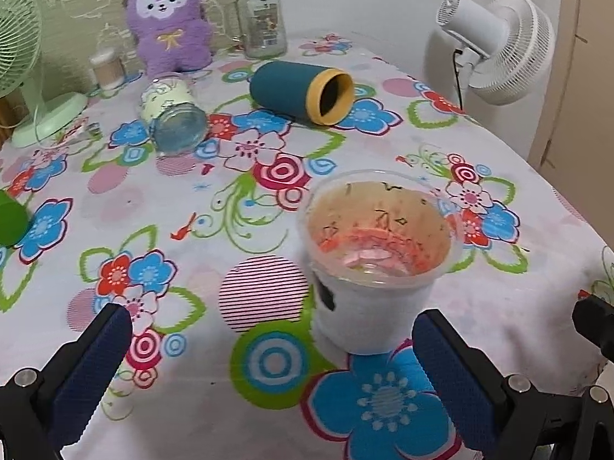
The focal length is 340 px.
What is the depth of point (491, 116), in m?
0.94
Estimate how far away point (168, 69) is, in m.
0.54
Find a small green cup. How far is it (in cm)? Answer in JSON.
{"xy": [4, 214], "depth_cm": 26.8}
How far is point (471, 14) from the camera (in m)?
0.52
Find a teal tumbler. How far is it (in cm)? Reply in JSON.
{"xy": [302, 91], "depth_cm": 31.7}
